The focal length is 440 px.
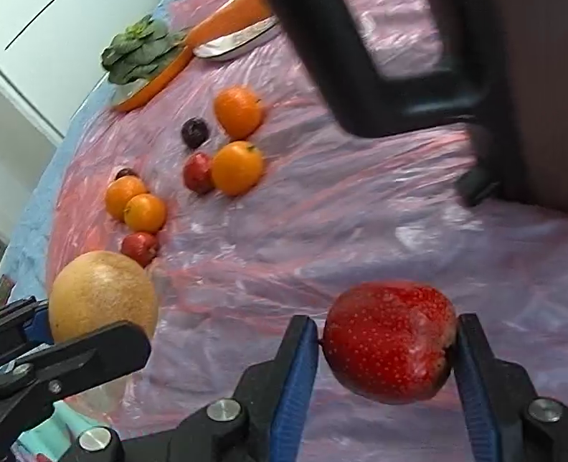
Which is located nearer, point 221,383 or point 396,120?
point 396,120

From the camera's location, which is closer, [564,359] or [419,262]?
[564,359]

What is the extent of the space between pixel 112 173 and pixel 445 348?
1.498ft

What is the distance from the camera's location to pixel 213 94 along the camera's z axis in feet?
1.505

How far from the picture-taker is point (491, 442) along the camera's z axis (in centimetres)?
6.7

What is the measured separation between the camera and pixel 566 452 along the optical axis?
56mm

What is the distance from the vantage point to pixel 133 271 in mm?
151

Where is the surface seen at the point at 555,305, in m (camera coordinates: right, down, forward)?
(0.112, 0.033, 0.158)

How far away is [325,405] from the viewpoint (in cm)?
20.2

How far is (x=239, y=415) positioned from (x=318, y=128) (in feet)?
0.865

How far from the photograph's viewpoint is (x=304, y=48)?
0.138 meters

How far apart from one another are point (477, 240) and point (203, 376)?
17.5 cm

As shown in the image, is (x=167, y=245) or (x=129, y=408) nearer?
(x=129, y=408)

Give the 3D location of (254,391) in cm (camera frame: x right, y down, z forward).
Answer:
(-0.7, 3.3, 8.9)

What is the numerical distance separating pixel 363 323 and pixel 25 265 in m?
0.605

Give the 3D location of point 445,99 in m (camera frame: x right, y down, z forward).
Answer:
(0.060, -0.050, 0.153)

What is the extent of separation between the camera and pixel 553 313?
15.8 centimetres

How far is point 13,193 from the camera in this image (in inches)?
59.69

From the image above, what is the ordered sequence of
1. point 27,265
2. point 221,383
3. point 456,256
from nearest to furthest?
point 456,256 → point 221,383 → point 27,265

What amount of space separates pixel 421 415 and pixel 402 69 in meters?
0.235

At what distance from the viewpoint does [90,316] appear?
142mm

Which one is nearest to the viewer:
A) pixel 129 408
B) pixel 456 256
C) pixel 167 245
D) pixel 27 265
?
pixel 456 256

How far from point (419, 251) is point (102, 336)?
0.153 metres
